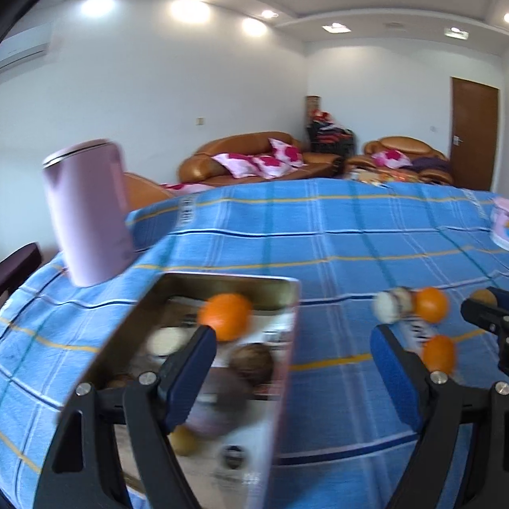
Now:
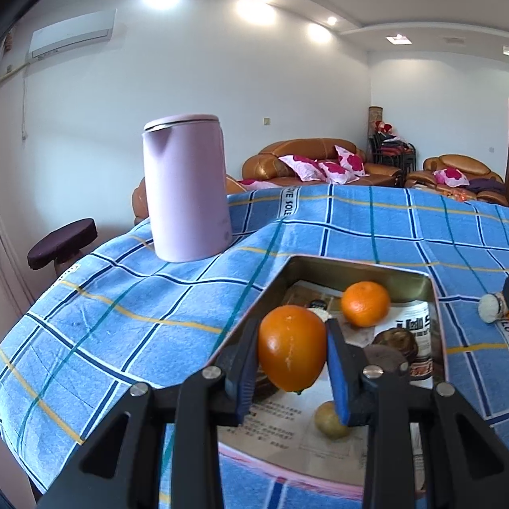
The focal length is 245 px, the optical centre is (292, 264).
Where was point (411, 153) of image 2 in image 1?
[350, 139]
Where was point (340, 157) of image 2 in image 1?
[275, 150]
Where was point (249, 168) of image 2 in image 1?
[185, 171]
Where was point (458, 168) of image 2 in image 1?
[398, 149]
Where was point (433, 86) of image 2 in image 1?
[371, 71]
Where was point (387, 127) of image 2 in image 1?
[324, 115]
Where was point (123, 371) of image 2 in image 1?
[43, 395]
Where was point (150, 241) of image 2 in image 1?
[66, 269]
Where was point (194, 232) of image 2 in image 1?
[95, 257]
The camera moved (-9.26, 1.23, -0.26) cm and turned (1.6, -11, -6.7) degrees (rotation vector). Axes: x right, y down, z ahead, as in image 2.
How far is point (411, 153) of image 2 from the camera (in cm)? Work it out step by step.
Same point in image 1: (350, 139)
Lens distortion: too large to triangulate
Depth by eye ≈ 344.8 cm
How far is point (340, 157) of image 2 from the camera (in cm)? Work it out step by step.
Same point in image 1: (275, 150)
Lens distortion: too large to triangulate
Depth by eye ≈ 287.6 cm
